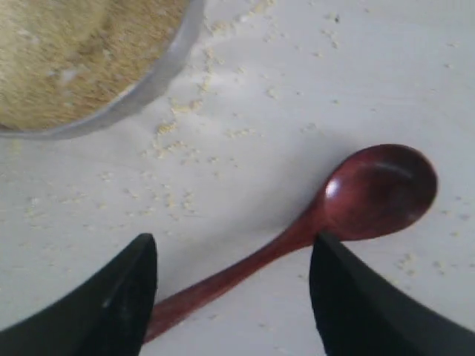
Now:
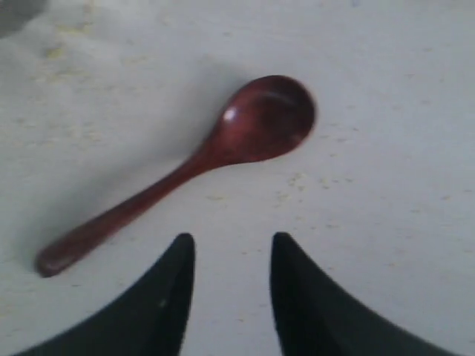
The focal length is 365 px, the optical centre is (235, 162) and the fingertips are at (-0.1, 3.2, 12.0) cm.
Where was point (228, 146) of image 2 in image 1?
[328, 221]
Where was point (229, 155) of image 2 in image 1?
[328, 231]
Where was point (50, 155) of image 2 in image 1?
[148, 224]
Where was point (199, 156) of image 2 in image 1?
[294, 231]
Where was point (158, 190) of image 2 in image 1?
[247, 265]
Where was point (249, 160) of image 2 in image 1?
[350, 238]
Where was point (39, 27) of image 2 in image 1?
[156, 106]
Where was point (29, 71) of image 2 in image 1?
[142, 145]
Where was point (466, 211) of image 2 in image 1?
out of view
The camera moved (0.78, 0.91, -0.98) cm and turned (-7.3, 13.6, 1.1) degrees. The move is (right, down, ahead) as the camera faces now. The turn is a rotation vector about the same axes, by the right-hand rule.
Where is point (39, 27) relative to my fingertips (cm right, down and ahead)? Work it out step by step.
In image 1: (156, 106)
Lens distortion: too large to triangulate
Estimated depth: about 19.3 cm
Right of the camera: about -10.2 cm
Down from the camera: about -7.1 cm
From the fingertips = (right, down, depth) - fingertips = (-10.2, -7.1, 19.3) - (-0.1, 3.2, 12.0) = (-10.1, -10.3, 7.3) cm
Between the fingers? no
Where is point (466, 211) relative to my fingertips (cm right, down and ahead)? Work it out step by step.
In image 1: out of view, so can't triangulate
Estimated depth: about 21.9 cm
Right of the camera: about 13.7 cm
Down from the camera: about 2.9 cm
From the fingertips = (right, down, depth) - fingertips = (13.7, 2.9, 21.9) - (-0.1, 3.2, 12.0) = (13.8, -0.3, 9.9) cm
Between the fingers? no
